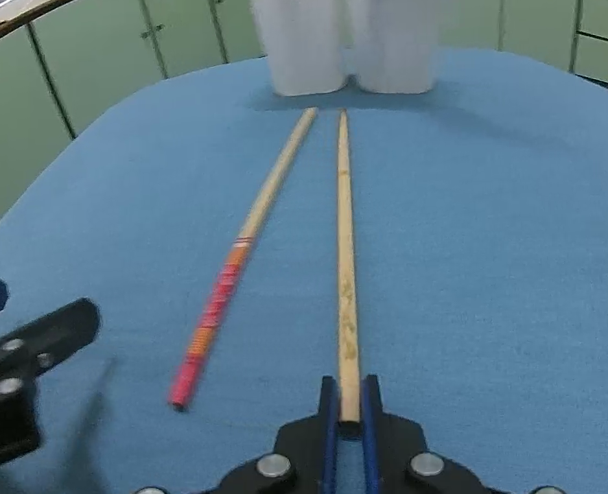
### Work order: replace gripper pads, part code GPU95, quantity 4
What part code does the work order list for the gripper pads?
The part code listed is GPU95.

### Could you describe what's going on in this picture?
Two slender wooden sticks that look like chopsticks lie on a covered surface, one plain and one with a decorated end. A dark gripper is positioned at the near end of the plain stick. Behind them stand two white containers, with a row of cabinets further back.

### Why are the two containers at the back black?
They're white, not black.

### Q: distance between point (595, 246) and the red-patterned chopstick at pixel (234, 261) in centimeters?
approximately 17.8 cm

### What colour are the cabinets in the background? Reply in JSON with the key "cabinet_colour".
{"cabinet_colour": "green"}

